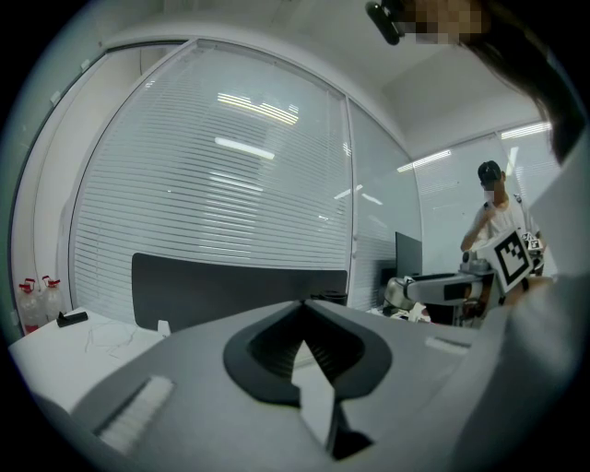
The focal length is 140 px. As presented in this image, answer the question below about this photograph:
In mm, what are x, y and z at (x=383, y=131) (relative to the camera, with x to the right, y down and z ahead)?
(894, -1049, 1081)

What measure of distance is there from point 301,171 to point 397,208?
0.911 metres

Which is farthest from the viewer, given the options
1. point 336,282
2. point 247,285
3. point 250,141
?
point 336,282

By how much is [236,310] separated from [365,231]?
0.718 meters

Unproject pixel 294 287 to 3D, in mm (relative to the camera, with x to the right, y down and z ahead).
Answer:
(-6, 188, 467)

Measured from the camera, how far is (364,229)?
73.1 centimetres

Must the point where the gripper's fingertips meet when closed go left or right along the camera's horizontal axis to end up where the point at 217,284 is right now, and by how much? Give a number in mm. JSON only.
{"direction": "left", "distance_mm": 236}

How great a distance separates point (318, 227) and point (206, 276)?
447 millimetres

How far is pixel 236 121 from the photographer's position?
1.462ft

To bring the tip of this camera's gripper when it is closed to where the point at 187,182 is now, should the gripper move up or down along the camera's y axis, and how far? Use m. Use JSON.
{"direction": "up", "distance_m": 0.217}

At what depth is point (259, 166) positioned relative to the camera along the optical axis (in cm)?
48.4

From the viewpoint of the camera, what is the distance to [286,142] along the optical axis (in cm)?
54.5

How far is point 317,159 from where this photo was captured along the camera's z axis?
2.021ft

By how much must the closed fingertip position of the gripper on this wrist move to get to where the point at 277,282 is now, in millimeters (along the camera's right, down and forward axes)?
(-69, 108, 330)

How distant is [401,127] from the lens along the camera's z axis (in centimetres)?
136.4

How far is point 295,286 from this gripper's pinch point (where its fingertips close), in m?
0.383

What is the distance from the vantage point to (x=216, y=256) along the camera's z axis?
1.293 ft

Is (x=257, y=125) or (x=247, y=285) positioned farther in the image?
(x=257, y=125)

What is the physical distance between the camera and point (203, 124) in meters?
0.383

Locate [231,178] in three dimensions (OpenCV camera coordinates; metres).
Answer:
(-0.222, -0.192, 0.434)

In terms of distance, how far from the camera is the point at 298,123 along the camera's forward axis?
0.585 metres

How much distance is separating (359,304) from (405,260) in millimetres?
365

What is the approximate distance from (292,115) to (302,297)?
2.752ft

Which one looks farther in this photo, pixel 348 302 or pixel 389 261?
pixel 389 261

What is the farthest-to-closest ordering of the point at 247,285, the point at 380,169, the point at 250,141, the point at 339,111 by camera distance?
1. the point at 380,169
2. the point at 339,111
3. the point at 250,141
4. the point at 247,285

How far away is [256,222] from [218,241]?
139 mm

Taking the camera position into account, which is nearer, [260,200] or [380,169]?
[260,200]
